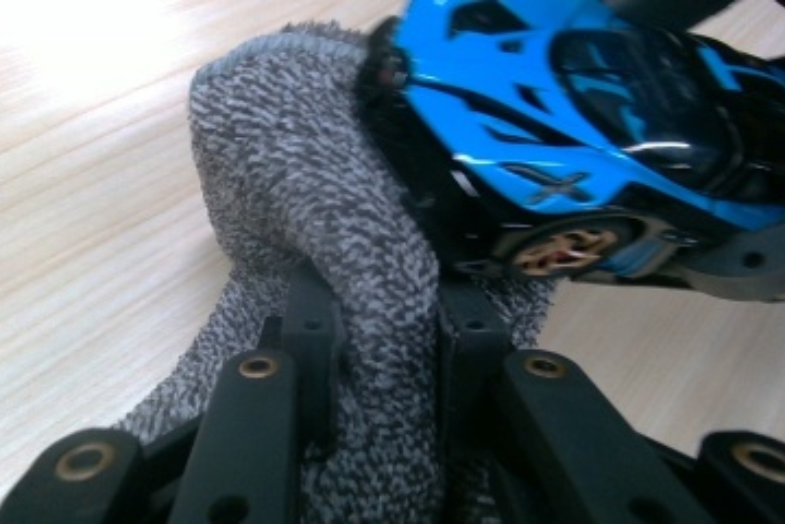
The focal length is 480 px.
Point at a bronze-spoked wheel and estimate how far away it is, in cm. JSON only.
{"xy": [568, 247], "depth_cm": 8.1}
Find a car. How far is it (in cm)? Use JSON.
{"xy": [578, 129], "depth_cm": 8.1}
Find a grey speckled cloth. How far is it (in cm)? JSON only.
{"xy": [302, 191], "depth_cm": 8.3}
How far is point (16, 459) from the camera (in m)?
0.13
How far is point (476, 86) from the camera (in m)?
0.08
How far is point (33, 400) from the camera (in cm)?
13.6
